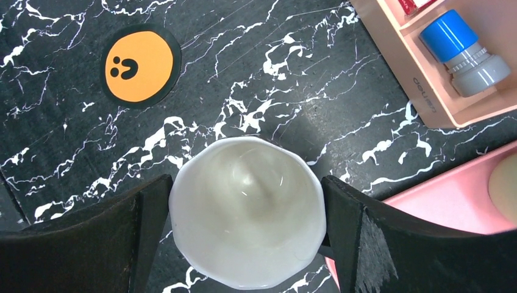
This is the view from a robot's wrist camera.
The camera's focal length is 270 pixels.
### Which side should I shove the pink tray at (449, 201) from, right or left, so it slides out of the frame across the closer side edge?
left

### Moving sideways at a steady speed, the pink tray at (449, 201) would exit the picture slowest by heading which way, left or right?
left

